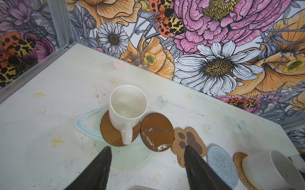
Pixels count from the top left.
the tan woven coaster at (239,166) L-R distance from jaws = right by 300 mm
forward TCP travel left to the speckled cup at (270,171) = 96 mm
the tan woven coaster at (239,166) forward offset from the fingertips along the approach axis = 146 mm
left-right and up-down from the tool axis to the speckled cup at (270,171) = right by 317 mm; down by 209 mm
Wrist camera up/down from the gripper axis toward the tan woven coaster at (239,166) = down
